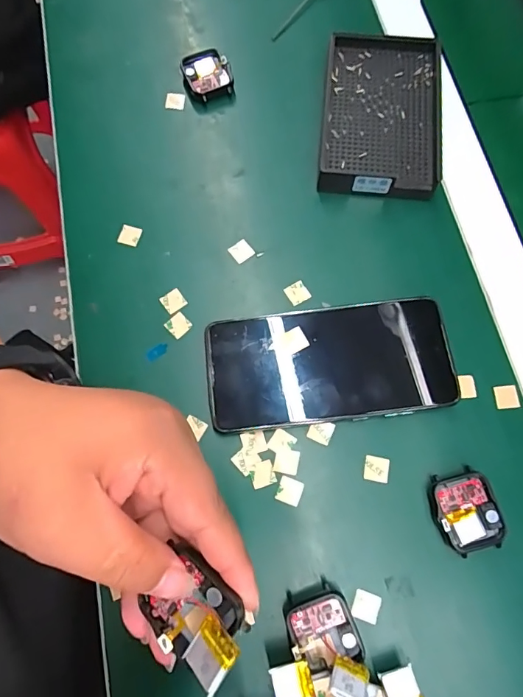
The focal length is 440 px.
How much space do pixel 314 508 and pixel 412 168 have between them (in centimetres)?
26.1

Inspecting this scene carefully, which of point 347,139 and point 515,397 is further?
point 347,139

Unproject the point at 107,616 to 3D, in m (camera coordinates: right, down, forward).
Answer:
(-0.093, 0.161, 0.264)

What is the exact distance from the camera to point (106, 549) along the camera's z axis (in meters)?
0.164

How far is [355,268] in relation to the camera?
0.333 m

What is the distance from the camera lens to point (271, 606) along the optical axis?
0.271 meters

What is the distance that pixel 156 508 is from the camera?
20.7 centimetres

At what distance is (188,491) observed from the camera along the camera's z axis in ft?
0.584

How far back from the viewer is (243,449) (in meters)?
0.294

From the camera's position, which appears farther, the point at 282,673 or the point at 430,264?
the point at 430,264

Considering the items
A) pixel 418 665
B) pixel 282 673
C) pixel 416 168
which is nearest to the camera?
pixel 282 673

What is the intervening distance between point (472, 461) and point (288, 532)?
12.8 centimetres

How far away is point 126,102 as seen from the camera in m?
0.381

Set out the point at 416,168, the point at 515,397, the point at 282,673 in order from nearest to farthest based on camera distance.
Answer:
the point at 282,673 < the point at 515,397 < the point at 416,168

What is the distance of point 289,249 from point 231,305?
2.52 inches

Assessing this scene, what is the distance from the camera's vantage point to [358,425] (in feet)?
0.976

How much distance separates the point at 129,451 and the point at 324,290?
7.93 inches

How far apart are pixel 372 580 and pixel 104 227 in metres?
0.313

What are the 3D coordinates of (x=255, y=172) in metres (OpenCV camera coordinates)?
(-0.005, -0.143, 0.359)

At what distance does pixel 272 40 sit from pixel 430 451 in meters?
0.371

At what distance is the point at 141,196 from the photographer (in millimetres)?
352

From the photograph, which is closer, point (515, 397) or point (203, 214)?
point (515, 397)

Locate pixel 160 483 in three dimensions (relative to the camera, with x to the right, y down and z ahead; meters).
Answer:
(-0.040, 0.053, 0.174)
